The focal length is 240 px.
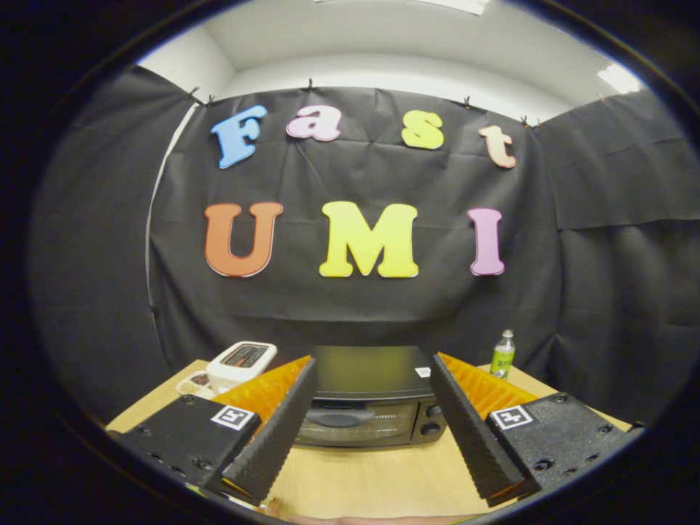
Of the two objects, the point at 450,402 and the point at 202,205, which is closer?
the point at 450,402

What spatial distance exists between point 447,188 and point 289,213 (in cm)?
62.0

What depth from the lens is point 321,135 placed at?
2.690ft

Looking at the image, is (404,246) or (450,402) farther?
(404,246)

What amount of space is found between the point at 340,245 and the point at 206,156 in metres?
0.782

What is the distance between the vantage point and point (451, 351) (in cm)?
80.1

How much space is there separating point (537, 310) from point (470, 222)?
1.936 ft

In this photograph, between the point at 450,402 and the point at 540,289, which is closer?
the point at 450,402

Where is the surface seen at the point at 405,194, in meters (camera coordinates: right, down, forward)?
(0.204, -0.296, 0.834)

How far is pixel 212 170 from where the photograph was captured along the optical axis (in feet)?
2.609

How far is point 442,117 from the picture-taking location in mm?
865

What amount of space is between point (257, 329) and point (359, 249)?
1.626 feet

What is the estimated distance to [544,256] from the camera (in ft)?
2.688

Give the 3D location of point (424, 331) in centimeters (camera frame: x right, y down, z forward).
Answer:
(27.1, 29.4, 80.4)

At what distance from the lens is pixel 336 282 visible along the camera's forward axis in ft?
2.639

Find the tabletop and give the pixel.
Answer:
(372, 481)

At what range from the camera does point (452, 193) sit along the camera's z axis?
838mm

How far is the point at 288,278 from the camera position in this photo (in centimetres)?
79.4
